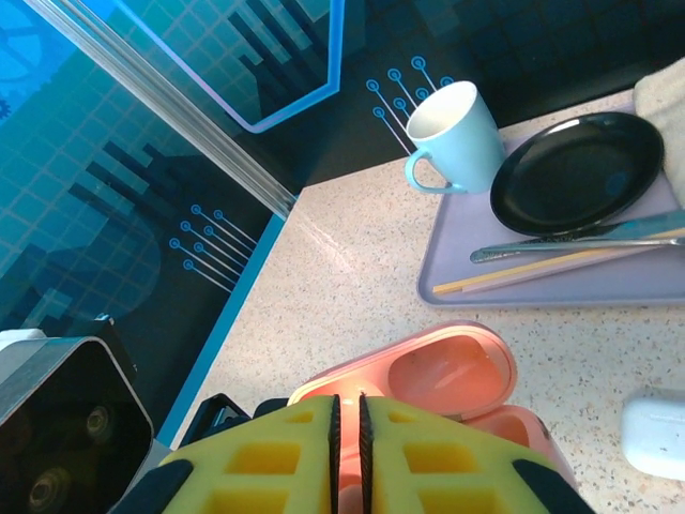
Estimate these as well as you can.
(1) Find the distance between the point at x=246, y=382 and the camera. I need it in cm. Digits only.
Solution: 57.3
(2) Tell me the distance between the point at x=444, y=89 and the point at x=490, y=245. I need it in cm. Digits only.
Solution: 18.0
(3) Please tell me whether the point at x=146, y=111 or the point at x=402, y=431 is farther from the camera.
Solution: point at x=146, y=111
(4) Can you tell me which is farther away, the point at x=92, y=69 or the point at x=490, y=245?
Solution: point at x=92, y=69
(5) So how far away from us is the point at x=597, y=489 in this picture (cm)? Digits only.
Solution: 26.4
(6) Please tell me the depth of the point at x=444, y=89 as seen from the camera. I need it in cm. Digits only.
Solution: 45.7
